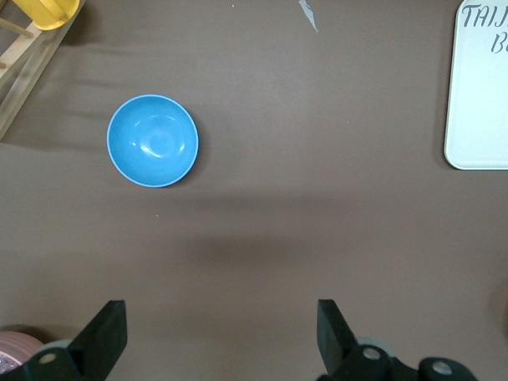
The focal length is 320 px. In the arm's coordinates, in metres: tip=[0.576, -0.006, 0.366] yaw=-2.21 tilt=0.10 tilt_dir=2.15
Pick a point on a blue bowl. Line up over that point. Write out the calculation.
Blue bowl: at (152, 134)
Spot straight below the gripper: (244, 181)
Gap right in the picture ≈ -0.143 m
Gap up in the picture ≈ 0.080 m
Picture right, in the arm's axes = (cos(yaw), sin(yaw)) = (cos(-2.21), sin(-2.21)) = (-0.597, -0.803)
Picture up, in the arm's axes = (-sin(yaw), cos(yaw)) = (0.803, -0.597)
Move = gap right × picture right + gap up × picture up = -0.143 × (-0.597, -0.803) + 0.080 × (0.803, -0.597) = (0.150, 0.067) m
New position = tip + move = (0.576, -0.006) + (0.150, 0.067) = (0.726, 0.061) m
Distance to move = √(0.150² + 0.067²) = 0.164 m
Already lined up (within 0.02 m)? 0.164 ≥ 0.02, so no
